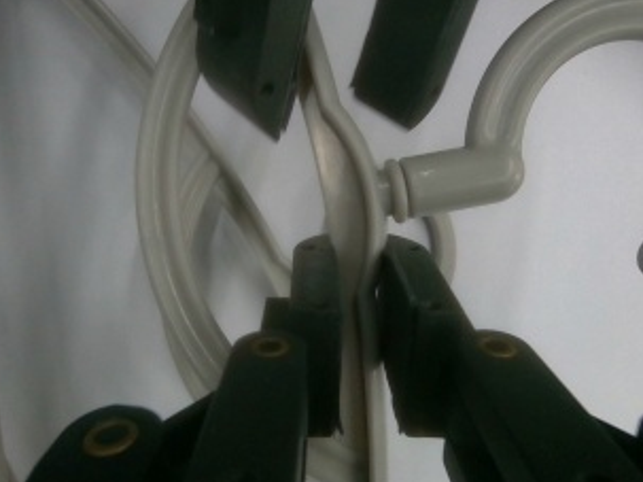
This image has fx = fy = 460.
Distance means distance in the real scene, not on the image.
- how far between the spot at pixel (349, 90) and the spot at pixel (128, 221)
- 4.3in
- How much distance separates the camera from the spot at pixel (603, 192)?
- 11.4in
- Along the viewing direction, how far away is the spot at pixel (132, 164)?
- 6.1in
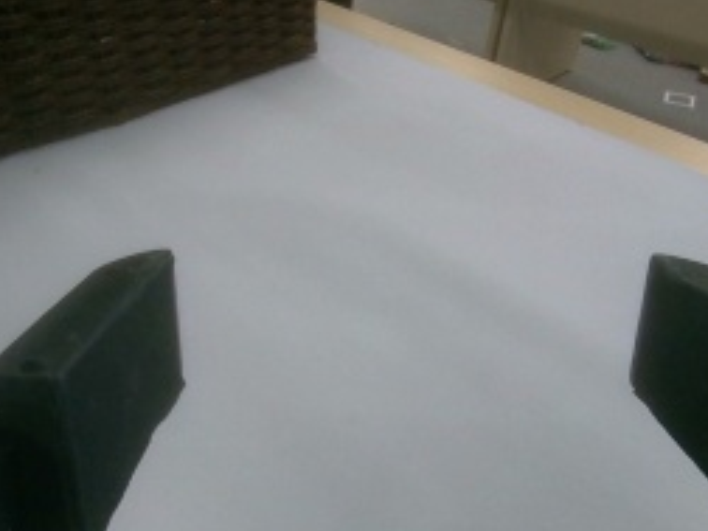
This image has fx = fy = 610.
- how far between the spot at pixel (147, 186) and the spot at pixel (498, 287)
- 7.9in
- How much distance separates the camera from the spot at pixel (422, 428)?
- 9.2in
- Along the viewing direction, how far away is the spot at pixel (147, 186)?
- 13.6in
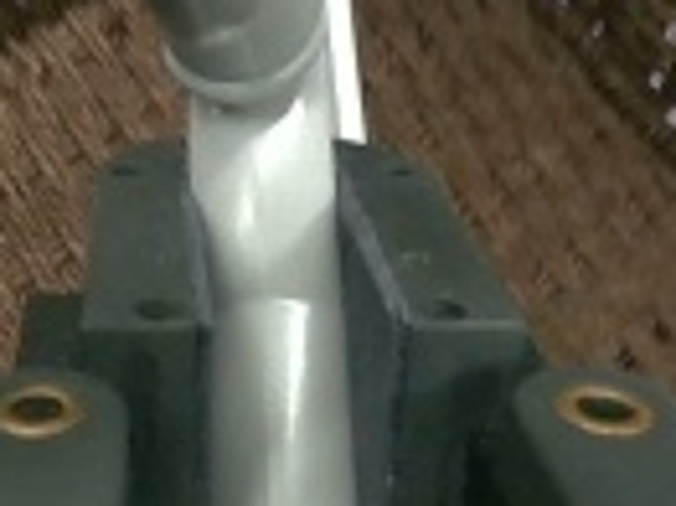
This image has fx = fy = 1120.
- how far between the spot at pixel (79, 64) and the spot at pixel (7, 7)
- 1.1in
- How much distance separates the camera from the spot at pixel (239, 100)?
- 3.7in
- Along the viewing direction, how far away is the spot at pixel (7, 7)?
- 12.3in
